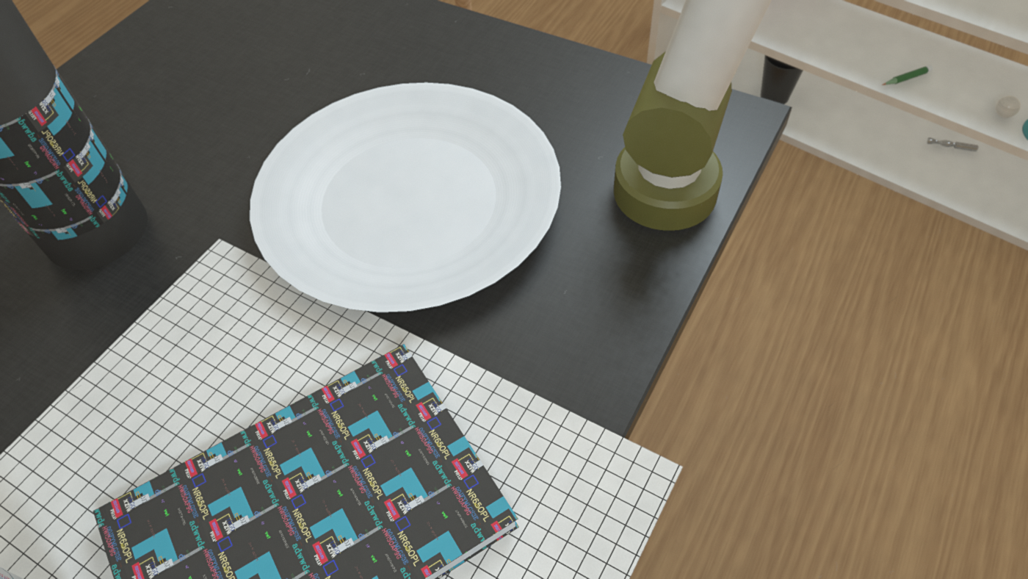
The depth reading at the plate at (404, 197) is 0.678 m.
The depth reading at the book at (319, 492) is 0.505 m.
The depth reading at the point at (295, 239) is 0.644 m.
